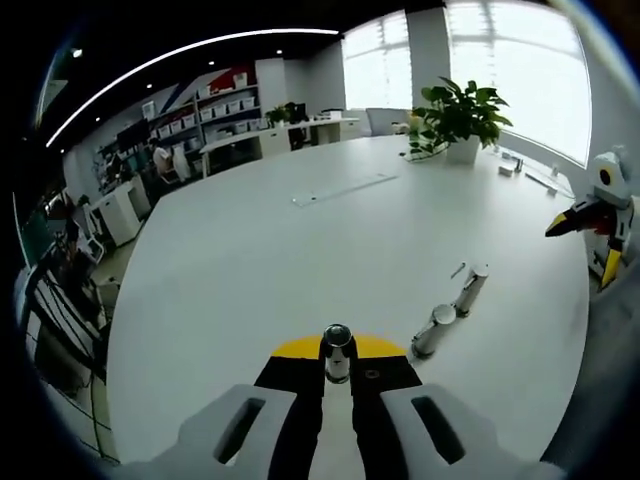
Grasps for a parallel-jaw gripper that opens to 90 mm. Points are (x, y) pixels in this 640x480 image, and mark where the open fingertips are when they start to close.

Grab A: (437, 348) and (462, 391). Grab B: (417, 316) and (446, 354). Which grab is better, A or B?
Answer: B

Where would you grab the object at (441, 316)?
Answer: [[415, 318], [434, 356]]

